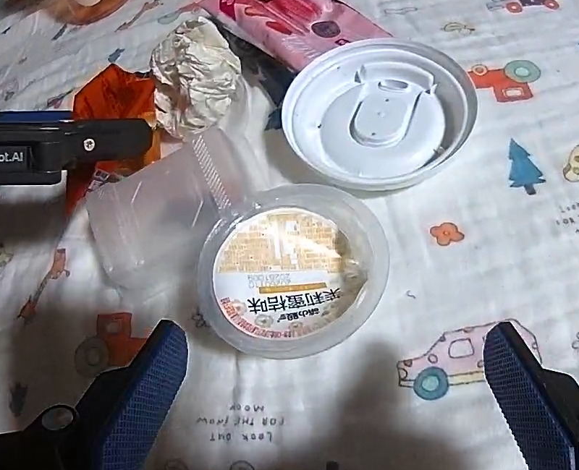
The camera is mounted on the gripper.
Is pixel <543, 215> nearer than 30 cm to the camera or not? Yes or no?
Yes
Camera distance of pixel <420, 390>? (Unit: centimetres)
The depth is 15.1 cm.
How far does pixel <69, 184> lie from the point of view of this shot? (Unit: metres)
Around 0.216 m.
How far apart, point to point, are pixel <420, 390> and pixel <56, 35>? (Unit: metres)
Just about 0.483 m.
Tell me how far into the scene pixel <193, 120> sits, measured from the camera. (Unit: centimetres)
Maybe 22.7 cm.
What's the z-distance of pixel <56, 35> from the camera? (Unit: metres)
About 0.408 m from the camera.
